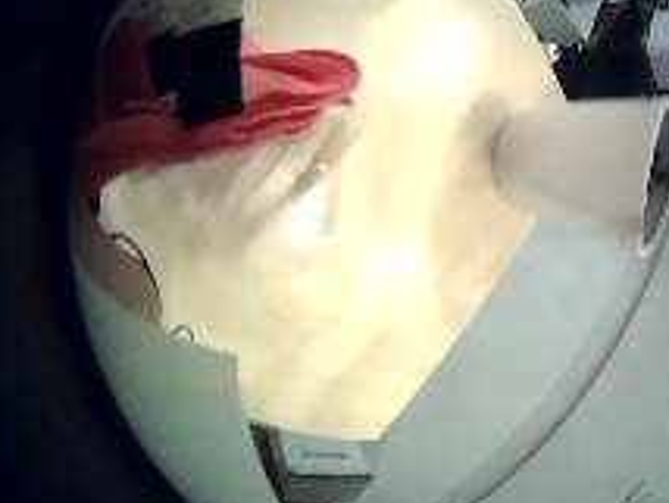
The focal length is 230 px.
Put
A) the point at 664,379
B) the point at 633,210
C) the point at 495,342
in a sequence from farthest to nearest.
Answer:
the point at 495,342 → the point at 664,379 → the point at 633,210

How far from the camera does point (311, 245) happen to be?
0.939 feet

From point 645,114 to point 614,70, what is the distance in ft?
3.168

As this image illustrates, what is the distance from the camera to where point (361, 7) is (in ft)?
0.605

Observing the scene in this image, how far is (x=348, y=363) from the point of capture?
361mm

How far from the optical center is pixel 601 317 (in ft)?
1.191

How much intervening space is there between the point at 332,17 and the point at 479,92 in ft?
0.660

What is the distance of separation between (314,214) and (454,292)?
230 millimetres

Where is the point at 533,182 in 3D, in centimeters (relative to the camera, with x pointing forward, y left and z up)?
(18.4, -20.7, 7.3)

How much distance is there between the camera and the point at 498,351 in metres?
0.655

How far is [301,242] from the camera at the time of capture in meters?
0.284

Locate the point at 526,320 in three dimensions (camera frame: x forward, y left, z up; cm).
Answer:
(59.2, -57.5, -26.7)

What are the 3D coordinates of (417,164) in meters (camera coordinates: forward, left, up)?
(0.255, -0.088, 0.101)

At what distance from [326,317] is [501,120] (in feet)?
1.162

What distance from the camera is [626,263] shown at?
310mm

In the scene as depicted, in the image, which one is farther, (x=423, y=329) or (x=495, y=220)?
(x=423, y=329)

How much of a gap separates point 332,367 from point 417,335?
0.441 ft

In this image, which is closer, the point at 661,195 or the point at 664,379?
the point at 661,195

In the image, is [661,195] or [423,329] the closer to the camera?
[661,195]

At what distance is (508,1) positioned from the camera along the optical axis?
0.151 m

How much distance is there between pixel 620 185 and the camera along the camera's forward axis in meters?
0.080

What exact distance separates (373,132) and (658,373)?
826 millimetres

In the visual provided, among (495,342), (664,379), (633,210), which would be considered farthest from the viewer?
(495,342)
